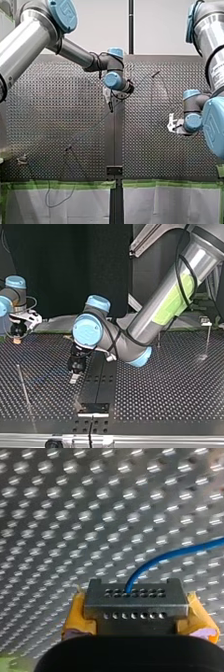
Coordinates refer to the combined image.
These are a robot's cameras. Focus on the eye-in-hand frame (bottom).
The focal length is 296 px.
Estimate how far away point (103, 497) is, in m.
0.22
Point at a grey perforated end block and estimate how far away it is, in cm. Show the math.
Pixel: (131, 598)
Edges: (84, 606), (187, 606)
Size in pixels = 187 - 84 = 103 px
True size ~ 4.5 cm
Depth = focal length * true size / size in pixels = 296 * 4.5 / 103 = 12.9 cm
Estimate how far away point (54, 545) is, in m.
0.26
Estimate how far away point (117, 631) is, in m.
0.13
